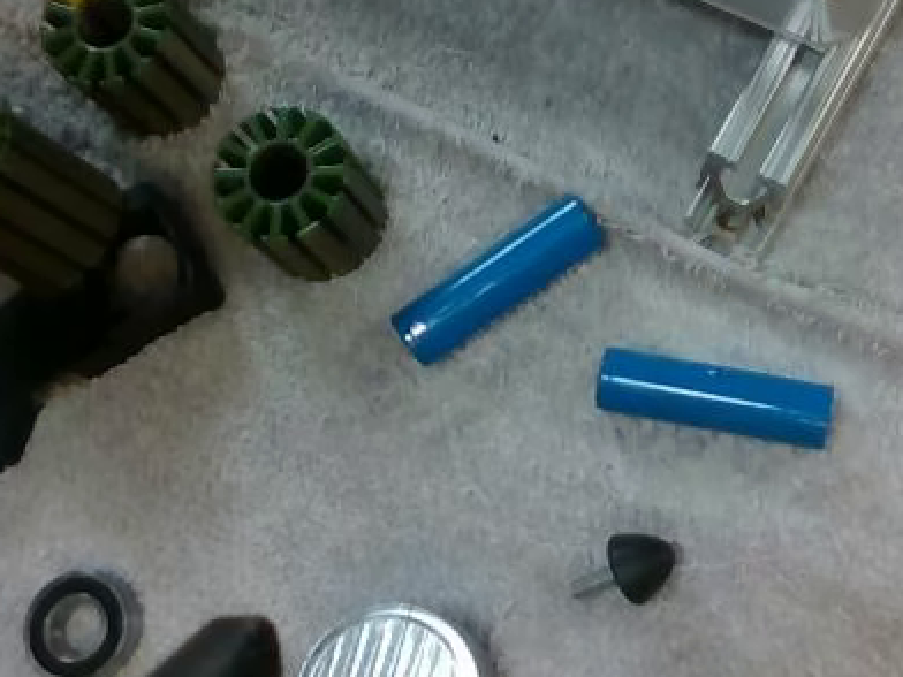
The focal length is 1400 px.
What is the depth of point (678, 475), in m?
0.394
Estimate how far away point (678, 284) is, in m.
0.408
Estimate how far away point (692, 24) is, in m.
0.429
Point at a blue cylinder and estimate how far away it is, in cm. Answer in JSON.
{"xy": [542, 247], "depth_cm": 40.2}
